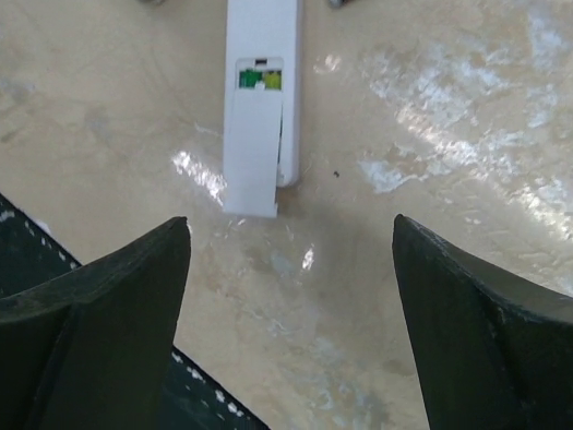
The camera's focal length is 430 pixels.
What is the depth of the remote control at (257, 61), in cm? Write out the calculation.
Physical span ≈ 3.6 cm
Opposite edges: (227, 61), (301, 62)
Span in pixels = √((301 - 227)² + (62 - 61)²) = 74 px
Depth = focal length · physical span / span in pixels = 430 · 3.6 / 74 = 20.9 cm
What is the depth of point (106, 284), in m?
0.087
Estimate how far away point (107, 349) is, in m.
0.085
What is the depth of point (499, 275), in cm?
9.2
